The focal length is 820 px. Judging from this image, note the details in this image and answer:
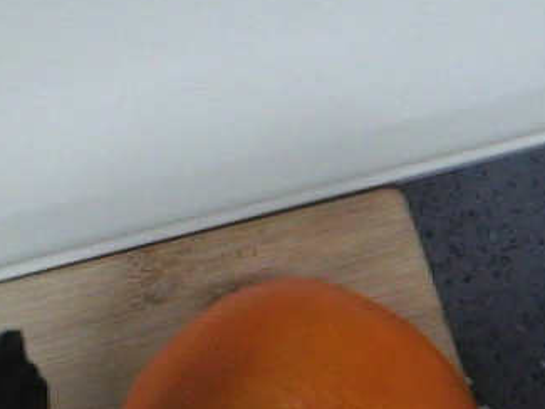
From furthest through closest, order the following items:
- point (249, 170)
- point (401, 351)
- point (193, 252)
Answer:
1. point (249, 170)
2. point (193, 252)
3. point (401, 351)

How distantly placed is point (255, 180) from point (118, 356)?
0.060 m

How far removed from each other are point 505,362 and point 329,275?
53 millimetres

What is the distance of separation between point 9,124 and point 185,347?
0.349 feet

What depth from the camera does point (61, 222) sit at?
22.2 cm

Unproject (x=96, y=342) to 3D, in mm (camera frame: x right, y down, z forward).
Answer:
(-42, 33, 199)

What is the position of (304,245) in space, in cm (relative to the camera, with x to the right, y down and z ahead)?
(0.8, 1.0, 20.7)

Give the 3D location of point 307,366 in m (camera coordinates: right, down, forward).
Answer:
(0.006, 0.029, 0.145)

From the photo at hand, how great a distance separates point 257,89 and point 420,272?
0.240 feet

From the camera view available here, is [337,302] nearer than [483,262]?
Yes

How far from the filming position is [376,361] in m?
0.147

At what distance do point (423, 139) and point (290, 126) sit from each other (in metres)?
0.038

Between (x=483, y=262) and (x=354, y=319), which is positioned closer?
(x=354, y=319)

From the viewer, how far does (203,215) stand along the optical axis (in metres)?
0.218

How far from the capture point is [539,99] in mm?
236

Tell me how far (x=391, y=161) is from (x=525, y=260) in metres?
0.046

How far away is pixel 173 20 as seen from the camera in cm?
24.6

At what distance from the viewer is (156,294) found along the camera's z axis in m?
0.203

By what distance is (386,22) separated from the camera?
0.247 m

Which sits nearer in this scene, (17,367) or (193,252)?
(17,367)

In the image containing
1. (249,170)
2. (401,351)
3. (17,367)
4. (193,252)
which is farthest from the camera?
(249,170)

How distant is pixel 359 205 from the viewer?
21.1 cm

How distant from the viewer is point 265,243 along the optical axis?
8.17 inches
